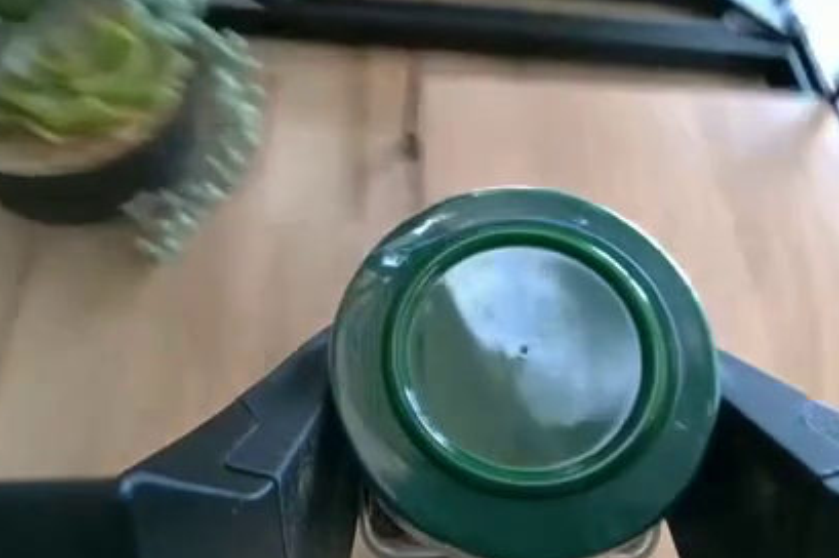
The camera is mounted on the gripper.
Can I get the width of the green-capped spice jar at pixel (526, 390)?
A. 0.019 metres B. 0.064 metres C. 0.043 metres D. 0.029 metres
C.
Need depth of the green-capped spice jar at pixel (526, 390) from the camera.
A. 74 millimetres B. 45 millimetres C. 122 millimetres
A.
